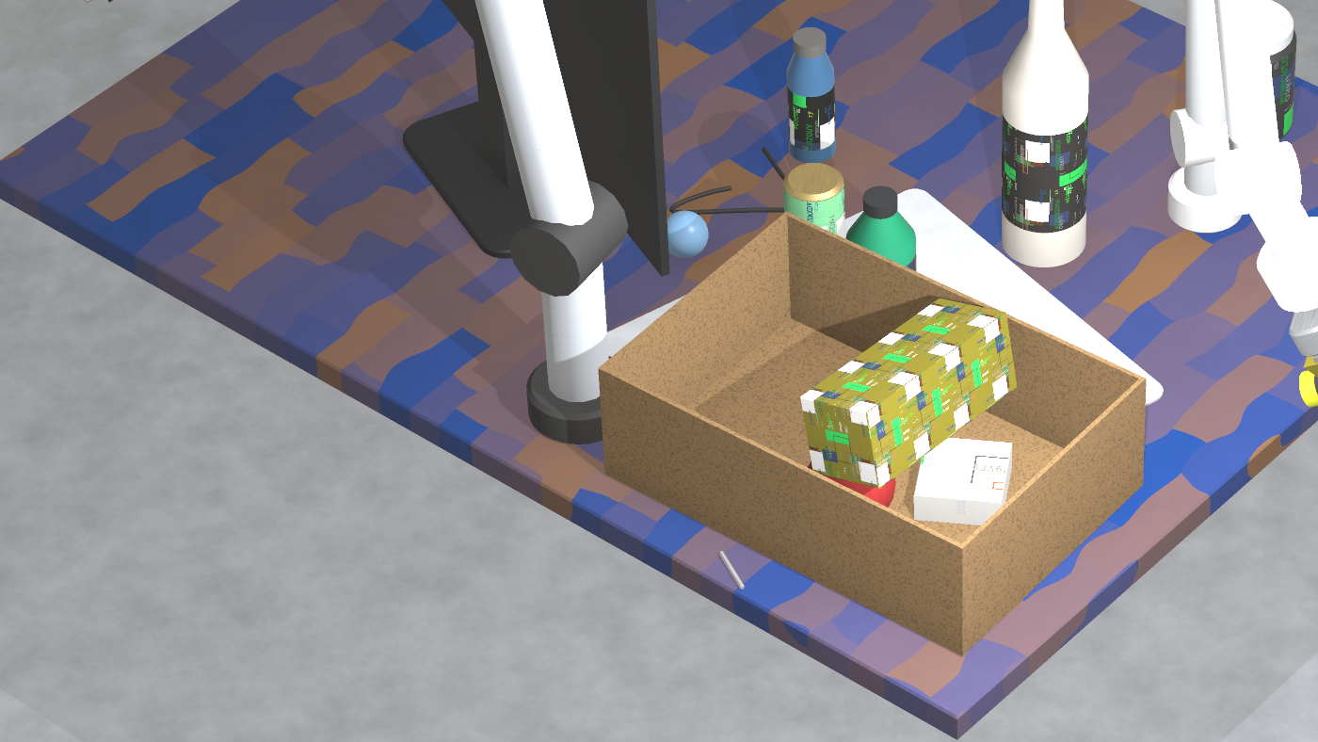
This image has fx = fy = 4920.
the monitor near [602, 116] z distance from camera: 4.3 metres
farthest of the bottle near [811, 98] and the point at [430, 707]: The point at [430, 707]
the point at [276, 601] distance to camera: 5.5 metres
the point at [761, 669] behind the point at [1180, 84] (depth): 0.7 metres
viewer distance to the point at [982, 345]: 4.1 metres
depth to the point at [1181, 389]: 4.3 metres
